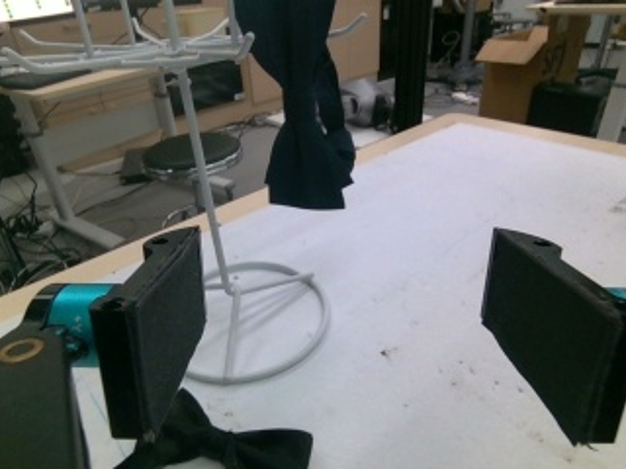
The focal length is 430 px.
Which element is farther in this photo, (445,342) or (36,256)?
(36,256)

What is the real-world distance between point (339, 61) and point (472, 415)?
3.307 m

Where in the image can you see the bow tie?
(225, 450)

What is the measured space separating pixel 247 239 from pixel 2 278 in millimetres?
1389

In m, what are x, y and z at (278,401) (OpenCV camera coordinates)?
(-0.022, 0.108, 0.273)

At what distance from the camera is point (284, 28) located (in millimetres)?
202

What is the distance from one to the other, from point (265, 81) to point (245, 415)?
289.6 cm

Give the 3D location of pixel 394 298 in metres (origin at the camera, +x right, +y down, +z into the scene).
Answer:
(0.067, 0.053, 0.354)

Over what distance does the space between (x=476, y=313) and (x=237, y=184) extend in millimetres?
1828

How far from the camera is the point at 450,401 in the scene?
0.268 m

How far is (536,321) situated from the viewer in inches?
3.33

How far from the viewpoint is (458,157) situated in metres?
0.596

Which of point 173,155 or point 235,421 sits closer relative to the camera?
point 235,421

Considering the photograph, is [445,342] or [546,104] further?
[546,104]

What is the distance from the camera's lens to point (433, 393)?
273 mm

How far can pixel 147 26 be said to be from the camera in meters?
1.786

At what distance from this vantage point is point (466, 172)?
1.816 feet

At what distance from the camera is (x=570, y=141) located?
0.666 meters
